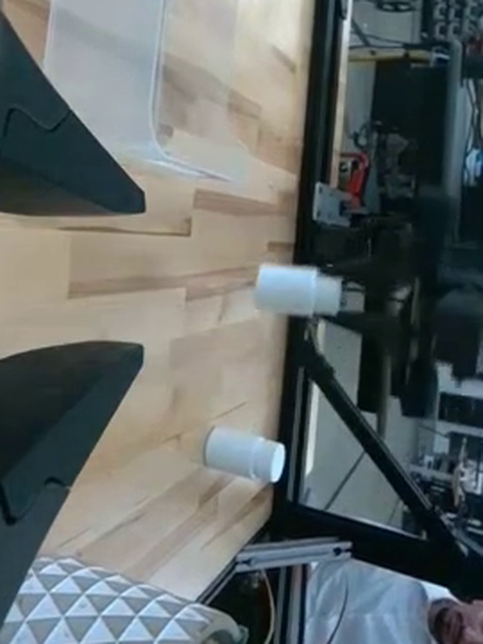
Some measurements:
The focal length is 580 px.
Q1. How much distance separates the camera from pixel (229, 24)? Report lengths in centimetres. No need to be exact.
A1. Around 48 centimetres.

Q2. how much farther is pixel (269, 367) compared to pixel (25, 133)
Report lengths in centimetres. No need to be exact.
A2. Roughly 62 centimetres.

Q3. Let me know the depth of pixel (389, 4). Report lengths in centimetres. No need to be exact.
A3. Roughly 290 centimetres.

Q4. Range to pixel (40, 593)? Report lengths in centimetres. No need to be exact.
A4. Approximately 35 centimetres.

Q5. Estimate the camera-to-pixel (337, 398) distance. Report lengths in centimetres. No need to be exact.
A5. The camera is 73 centimetres from pixel (337, 398).

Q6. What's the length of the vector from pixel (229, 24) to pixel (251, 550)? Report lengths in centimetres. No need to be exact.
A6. Roughly 58 centimetres.

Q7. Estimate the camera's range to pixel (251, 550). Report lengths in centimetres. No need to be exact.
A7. Maybe 72 centimetres.

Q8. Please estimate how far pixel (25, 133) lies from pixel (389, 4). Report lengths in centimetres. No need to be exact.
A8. approx 340 centimetres

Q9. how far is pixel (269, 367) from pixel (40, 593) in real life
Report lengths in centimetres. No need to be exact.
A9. It's about 38 centimetres.

